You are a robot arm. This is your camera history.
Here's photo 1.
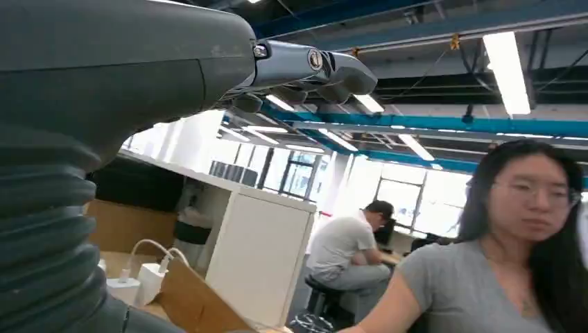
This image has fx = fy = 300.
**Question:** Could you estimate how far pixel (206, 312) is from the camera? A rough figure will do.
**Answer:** The camera is 30 cm from pixel (206, 312).

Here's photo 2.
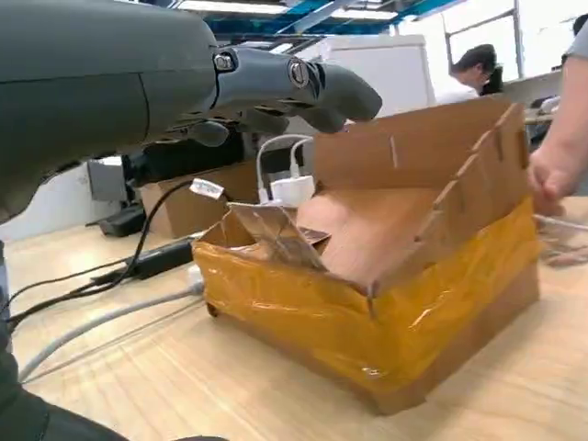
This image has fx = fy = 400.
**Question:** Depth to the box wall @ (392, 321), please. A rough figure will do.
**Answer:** Roughly 18 cm.

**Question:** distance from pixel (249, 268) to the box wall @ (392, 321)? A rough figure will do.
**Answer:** I'd say 11 cm.

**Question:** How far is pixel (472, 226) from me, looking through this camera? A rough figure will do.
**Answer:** Maybe 21 cm.

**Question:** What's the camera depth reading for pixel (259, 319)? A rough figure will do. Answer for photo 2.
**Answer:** Roughly 27 cm.

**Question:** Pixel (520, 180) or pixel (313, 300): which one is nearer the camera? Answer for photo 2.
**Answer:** Closer: pixel (313, 300)

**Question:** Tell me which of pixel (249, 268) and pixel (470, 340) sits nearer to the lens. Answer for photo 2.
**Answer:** Pretty sure it's pixel (470, 340).

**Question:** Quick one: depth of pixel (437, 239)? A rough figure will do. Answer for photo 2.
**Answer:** It's about 20 cm away.

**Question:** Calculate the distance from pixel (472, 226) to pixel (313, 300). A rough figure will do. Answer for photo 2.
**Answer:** Just about 9 cm.

